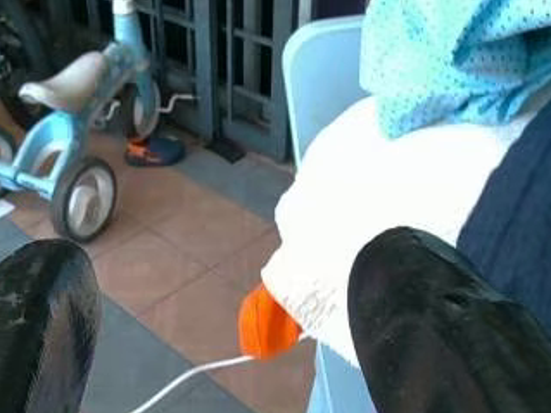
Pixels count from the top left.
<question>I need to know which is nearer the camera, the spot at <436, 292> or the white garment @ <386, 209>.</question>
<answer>the spot at <436, 292></answer>
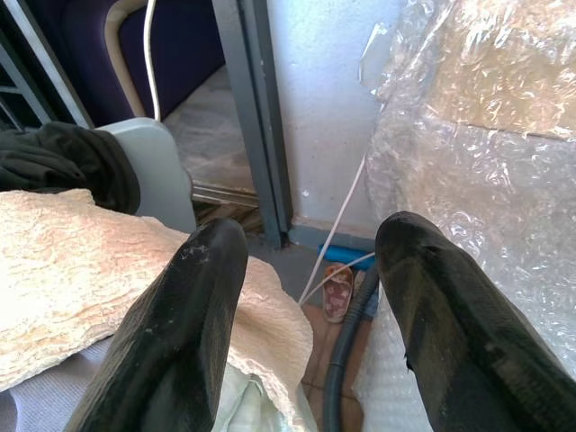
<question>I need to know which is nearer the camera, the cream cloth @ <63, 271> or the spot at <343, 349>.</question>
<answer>the cream cloth @ <63, 271></answer>
